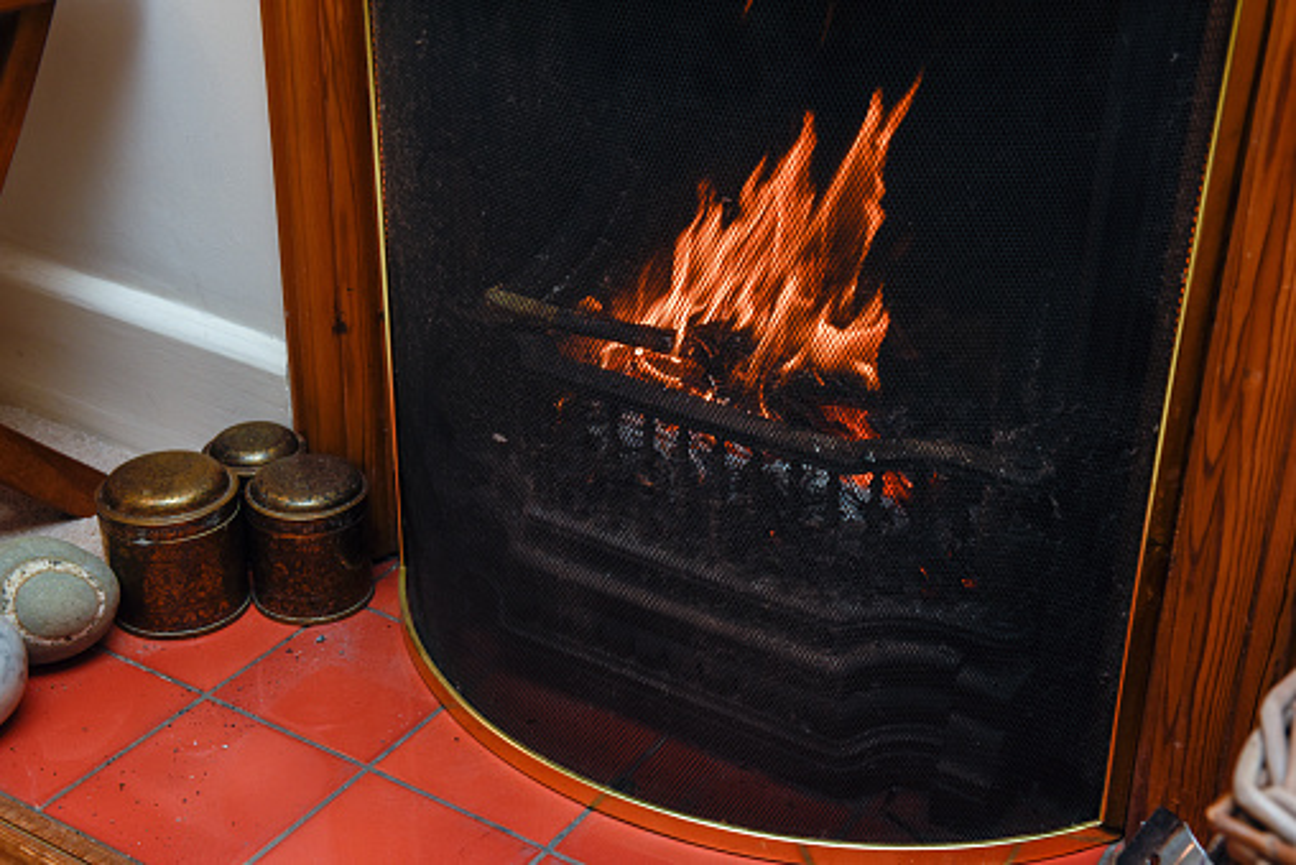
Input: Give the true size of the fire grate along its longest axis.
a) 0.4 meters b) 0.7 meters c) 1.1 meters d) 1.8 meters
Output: a
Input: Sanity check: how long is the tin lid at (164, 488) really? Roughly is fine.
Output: 0.1 meters
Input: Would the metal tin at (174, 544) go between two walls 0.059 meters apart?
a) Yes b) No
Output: b
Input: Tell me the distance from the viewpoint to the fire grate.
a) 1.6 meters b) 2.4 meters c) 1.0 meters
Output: a
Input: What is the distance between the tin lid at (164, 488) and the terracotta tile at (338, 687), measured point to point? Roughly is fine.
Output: 0.2 meters
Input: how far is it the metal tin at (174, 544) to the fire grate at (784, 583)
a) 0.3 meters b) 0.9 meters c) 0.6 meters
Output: c
